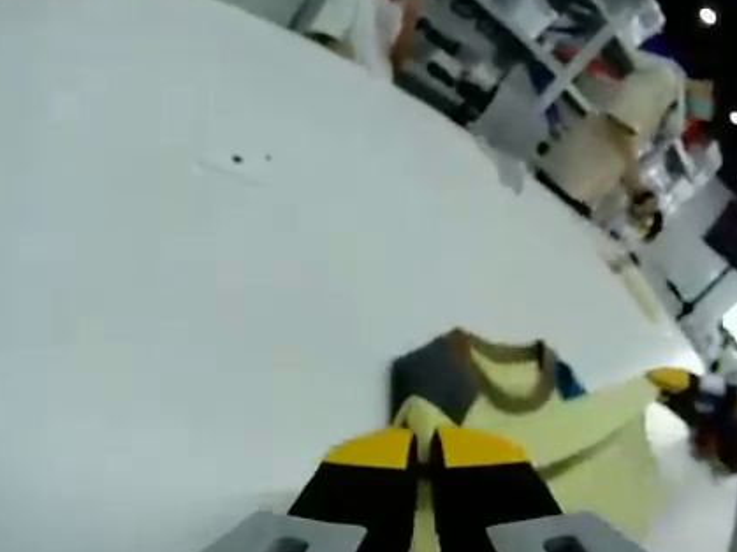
> How far is the point at (x=537, y=81) from me, looking through this camera, in centimetres?
246
> How far is the point at (x=213, y=384) from me, looking through this camera, in centimetres?
16
> How far is the point at (x=169, y=282) from me, looking through this camera, in centimetres?
18
